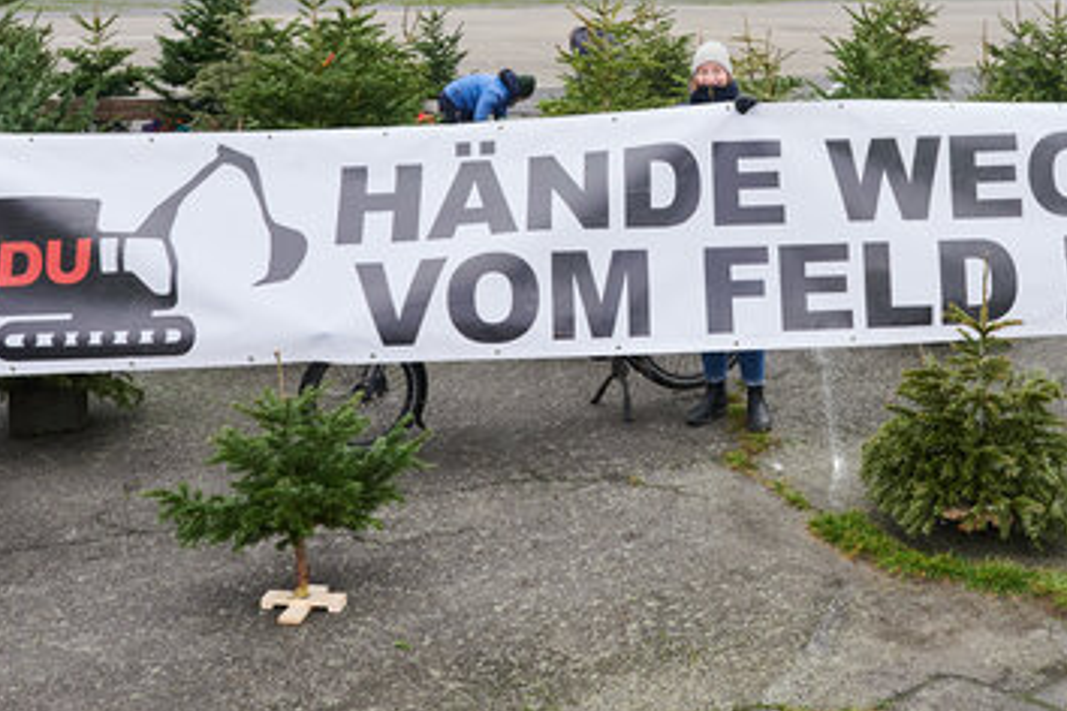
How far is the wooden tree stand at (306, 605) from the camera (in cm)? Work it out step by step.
Edges: (261, 611), (347, 598)
Real size ~ 34.3 cm
Size in the image = sqrt((347 - 261)**2 + (611 - 598)**2) = 87 px
Focal length ~ 1560 px
Distance = focal length * real size / size in the image = 1560 * 34.3 / 87 = 615.0 cm
